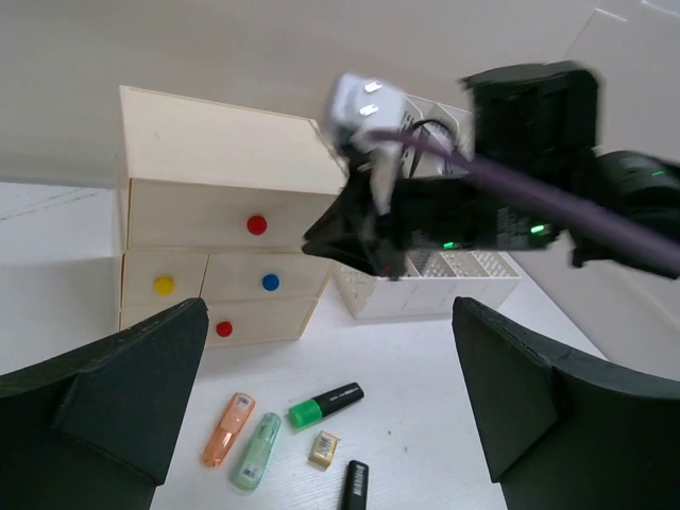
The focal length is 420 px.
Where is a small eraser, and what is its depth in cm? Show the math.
Pixel: (324, 446)
Endpoints: (318, 464), (329, 433)
Span in the image = √((329 - 318)² + (464 - 433)²) = 33 px
Real span ≈ 3.4 cm
Distance = focal length × real span / span in the image = 420 × 3.4 / 33 = 43.3 cm
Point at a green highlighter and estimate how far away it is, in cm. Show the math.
Pixel: (247, 475)
Endpoints: (240, 488), (276, 416)
Span in the image = √((276 - 240)² + (488 - 416)²) = 80 px
Real span ≈ 8.2 cm
Distance = focal length × real span / span in the image = 420 × 8.2 / 80 = 43.0 cm
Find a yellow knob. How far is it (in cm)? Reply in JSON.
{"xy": [164, 286], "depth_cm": 40.4}
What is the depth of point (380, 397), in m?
0.554
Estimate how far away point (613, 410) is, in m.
0.061
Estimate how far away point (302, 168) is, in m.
0.434
